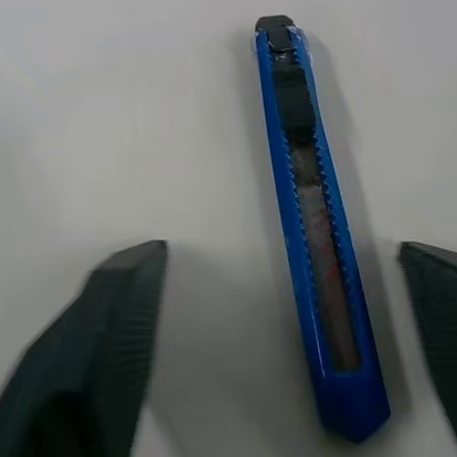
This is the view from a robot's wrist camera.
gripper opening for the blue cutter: 0.015 m.
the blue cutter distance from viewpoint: 0.095 m.
